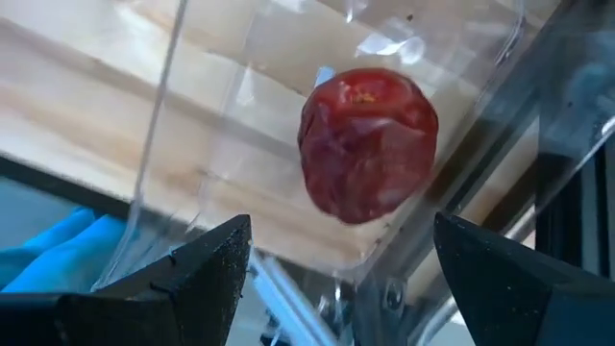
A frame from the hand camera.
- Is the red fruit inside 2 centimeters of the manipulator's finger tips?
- No.
